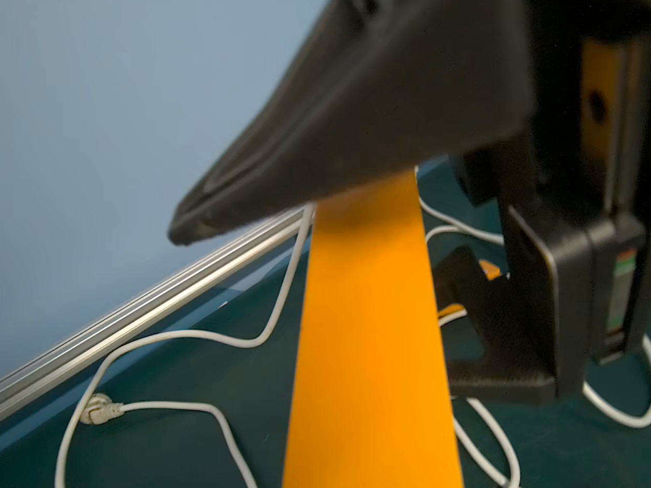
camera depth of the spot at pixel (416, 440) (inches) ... 2.5
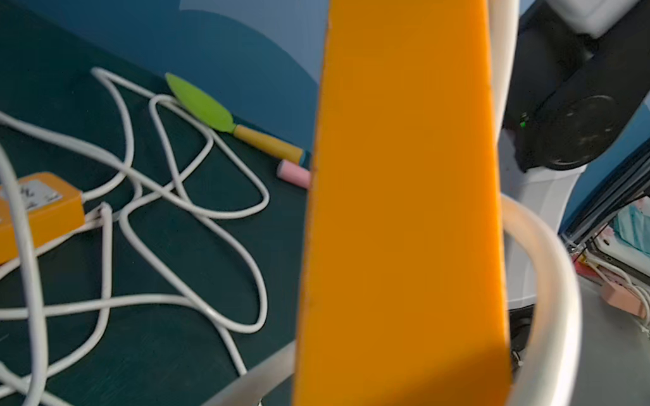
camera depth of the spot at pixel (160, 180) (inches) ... 19.7
